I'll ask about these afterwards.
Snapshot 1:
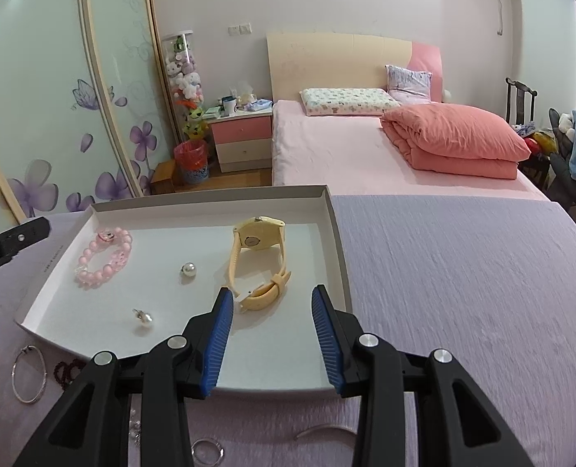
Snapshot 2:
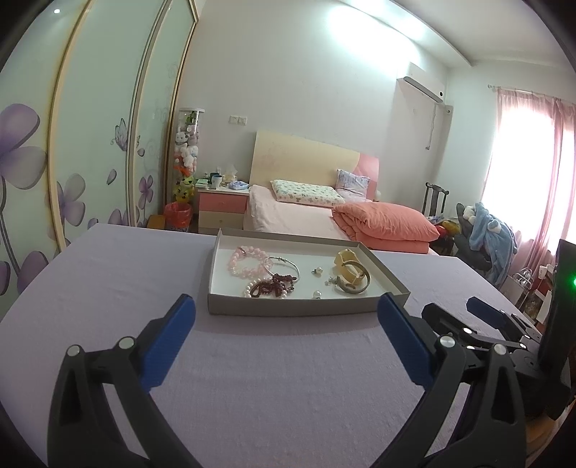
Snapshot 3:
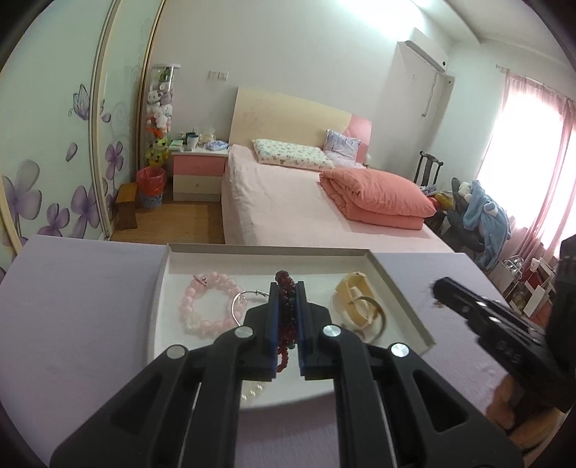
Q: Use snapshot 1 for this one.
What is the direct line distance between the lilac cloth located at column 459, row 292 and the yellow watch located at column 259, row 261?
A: 7.6 inches
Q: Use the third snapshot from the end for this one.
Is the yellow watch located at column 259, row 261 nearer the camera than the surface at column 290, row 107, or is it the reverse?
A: The yellow watch located at column 259, row 261
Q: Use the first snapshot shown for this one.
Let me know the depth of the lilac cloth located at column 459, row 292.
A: 7.6 inches
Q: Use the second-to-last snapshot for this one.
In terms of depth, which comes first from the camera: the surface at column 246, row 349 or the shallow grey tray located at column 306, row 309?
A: The surface at column 246, row 349
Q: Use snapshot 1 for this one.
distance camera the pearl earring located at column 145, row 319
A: 7.4 inches
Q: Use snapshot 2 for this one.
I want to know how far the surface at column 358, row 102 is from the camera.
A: 83.4 inches
